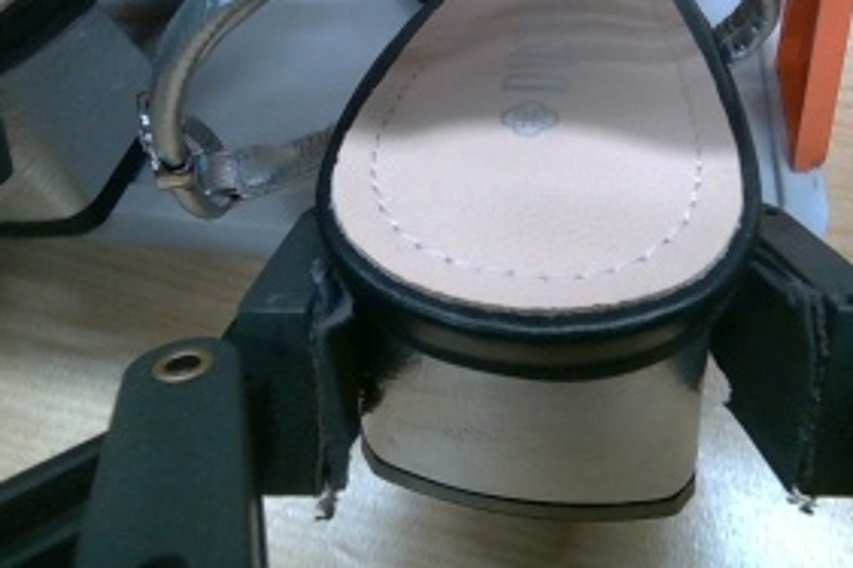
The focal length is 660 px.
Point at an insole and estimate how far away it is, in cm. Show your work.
Pixel: (538, 174)
Edges: (346, 134), (721, 102)
Apparent size = sqrt((721 - 346)^2 + (134 - 102)^2) = 376 px
Physical size: about 5.1 cm
Distance from the camera = focal length * physical size / apparent size = 660 * 5.1 / 376 = 9.0 cm
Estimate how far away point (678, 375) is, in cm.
7.5
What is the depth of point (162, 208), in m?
0.159
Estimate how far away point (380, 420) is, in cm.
8.3
